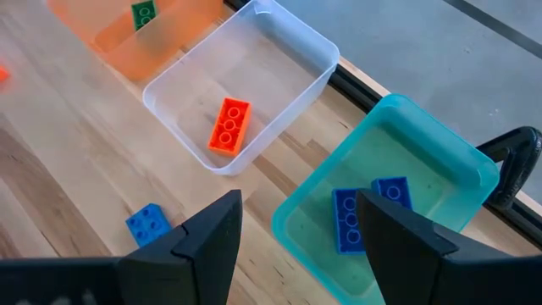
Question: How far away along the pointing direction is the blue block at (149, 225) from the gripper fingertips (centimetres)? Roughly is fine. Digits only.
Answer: 15

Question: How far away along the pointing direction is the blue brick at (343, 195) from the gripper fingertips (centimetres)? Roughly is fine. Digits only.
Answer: 16

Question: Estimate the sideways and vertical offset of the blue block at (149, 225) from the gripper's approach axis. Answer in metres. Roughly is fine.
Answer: 0.14 left; 0.12 down

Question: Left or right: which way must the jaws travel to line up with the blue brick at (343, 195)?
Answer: right

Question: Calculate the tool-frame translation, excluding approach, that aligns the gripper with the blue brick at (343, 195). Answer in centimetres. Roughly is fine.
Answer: 6 right; 9 down

